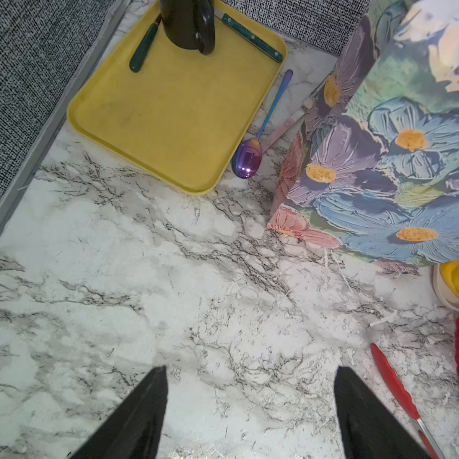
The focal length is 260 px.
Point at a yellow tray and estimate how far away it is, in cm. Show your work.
Location: (171, 115)
Opposite edges: (110, 54), (245, 131)
Size in the image = √((245 − 110)² + (131 − 54)²) = 155 px
Actual size ≈ 21.9 cm
Depth = focal length × actual size / size in the image = 260 × 21.9 / 155 = 36.7 cm
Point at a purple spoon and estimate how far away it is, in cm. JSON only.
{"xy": [248, 155], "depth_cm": 36.2}
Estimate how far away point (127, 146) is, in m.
0.350
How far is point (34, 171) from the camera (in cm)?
33.3
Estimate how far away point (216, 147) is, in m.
0.372
